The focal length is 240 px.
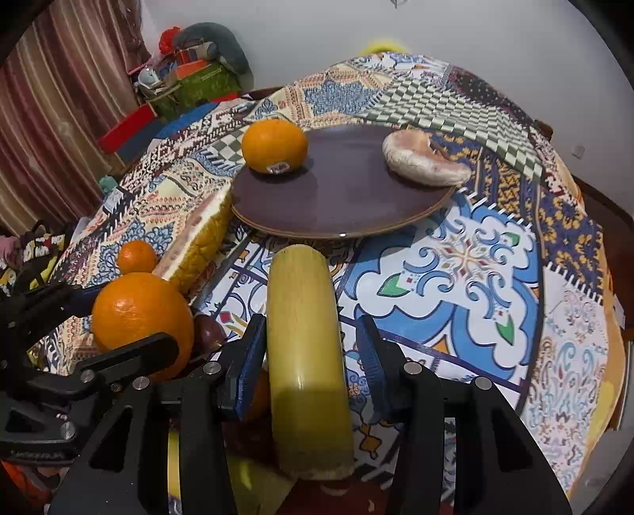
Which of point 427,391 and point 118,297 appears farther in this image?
point 118,297

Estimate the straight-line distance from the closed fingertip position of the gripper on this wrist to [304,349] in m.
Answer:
0.040

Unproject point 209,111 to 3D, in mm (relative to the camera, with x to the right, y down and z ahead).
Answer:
(-421, -632, 818)

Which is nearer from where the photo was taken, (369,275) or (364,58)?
(369,275)

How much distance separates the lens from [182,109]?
1.155 meters

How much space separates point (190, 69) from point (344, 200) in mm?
1549

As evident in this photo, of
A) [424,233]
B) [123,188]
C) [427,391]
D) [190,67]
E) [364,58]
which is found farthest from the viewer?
[190,67]

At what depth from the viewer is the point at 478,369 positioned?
3.77 inches

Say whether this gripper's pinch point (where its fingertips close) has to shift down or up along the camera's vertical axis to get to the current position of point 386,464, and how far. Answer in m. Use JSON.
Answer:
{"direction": "down", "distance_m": 0.057}

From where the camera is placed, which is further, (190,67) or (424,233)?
(190,67)

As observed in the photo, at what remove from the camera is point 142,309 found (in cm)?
9.8

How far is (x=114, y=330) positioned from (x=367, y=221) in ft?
0.524

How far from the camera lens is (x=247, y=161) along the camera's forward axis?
0.680 ft

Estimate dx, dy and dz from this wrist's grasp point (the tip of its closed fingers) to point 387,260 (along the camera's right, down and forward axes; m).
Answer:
(0.046, -0.038, 0.014)

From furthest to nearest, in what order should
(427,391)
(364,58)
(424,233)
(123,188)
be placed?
(364,58)
(123,188)
(424,233)
(427,391)

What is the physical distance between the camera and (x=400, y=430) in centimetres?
9.0

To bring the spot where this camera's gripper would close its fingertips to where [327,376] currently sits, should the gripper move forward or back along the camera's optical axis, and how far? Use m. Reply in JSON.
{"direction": "back", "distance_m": 0.043}

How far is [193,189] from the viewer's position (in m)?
0.234

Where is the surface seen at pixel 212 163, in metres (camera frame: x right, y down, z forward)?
(-0.112, -0.115, 0.250)

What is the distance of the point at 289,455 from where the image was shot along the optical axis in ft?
0.227

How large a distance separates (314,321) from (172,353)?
0.070m

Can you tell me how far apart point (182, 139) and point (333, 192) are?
0.908 ft

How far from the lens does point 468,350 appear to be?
0.102 m

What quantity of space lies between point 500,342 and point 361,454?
0.309ft

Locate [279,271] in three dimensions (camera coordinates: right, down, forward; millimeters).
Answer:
(-14, 4, 116)

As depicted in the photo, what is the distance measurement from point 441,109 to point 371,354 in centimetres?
36.9

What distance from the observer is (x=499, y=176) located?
174 millimetres
